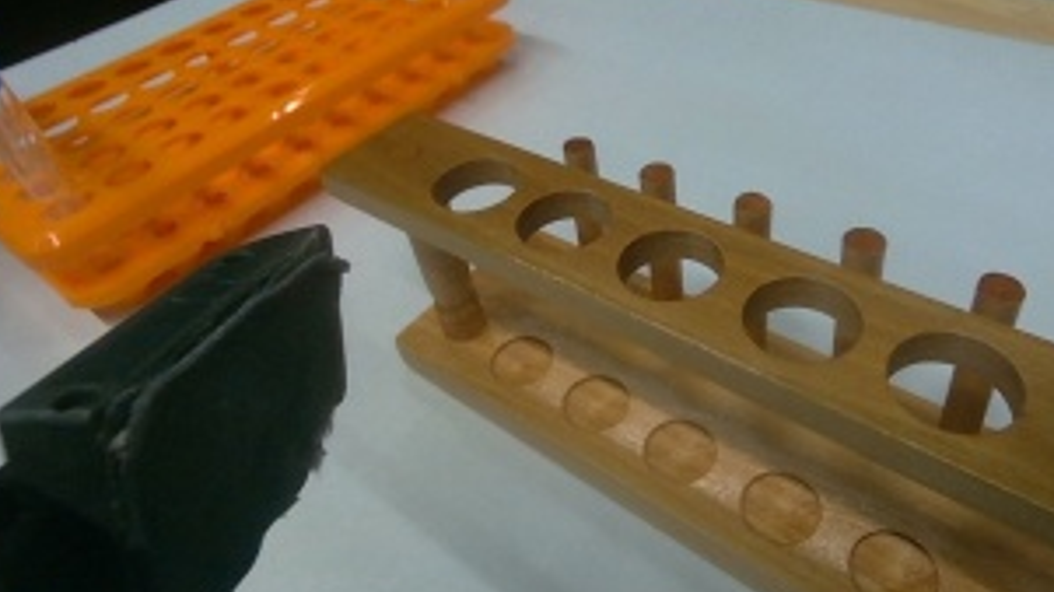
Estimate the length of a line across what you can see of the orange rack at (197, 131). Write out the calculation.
Physical size ≈ 22.4 cm
Edge pixels: (0, 241), (492, 12)
Size in pixels = √((492 - 0)² + (241 - 12)²) = 543 px
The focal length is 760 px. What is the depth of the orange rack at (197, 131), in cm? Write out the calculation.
Distance = focal length · physical size / size in pixels = 760 · 22.4 / 543 = 31.4 cm
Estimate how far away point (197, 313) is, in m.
0.066
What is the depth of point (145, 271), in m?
0.289
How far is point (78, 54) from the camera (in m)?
0.503
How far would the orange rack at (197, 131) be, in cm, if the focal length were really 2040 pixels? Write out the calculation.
Distance = focal length · physical size / size in pixels = 2040 · 22.4 / 543 = 84.2 cm
